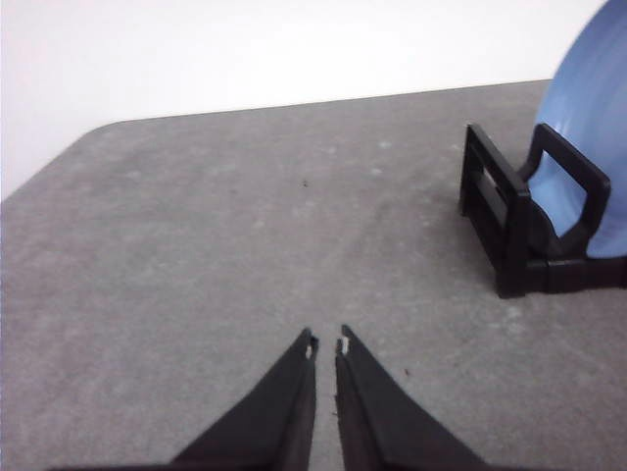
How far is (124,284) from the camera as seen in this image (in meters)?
0.359

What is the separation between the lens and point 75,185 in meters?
0.534

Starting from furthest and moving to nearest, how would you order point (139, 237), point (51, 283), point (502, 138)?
point (502, 138) > point (139, 237) > point (51, 283)

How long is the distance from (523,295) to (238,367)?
193mm

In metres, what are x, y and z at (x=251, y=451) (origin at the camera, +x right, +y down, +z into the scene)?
(-0.012, 0.034, 0.070)

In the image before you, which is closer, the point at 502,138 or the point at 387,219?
the point at 387,219

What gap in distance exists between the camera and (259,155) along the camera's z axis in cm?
55.8

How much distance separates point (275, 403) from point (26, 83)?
80.4cm

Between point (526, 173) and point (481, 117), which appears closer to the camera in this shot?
point (526, 173)

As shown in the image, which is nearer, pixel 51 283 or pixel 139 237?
pixel 51 283

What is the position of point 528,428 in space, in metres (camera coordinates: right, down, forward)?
(0.101, 0.097, 0.223)

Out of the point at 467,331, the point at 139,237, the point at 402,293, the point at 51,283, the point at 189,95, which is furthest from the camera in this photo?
the point at 189,95

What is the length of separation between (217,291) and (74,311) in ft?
0.350

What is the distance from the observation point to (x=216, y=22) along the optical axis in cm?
65.1

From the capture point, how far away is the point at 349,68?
685mm

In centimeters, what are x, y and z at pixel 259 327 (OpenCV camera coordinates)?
(-4.6, 6.3, 30.3)

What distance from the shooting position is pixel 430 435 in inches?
2.97

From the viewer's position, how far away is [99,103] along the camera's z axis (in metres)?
0.711

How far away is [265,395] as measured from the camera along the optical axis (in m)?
0.087

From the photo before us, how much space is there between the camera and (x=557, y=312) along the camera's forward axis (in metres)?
0.287

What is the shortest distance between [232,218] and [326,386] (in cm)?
22.3

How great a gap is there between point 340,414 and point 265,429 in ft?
0.115

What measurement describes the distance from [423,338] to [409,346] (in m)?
0.012
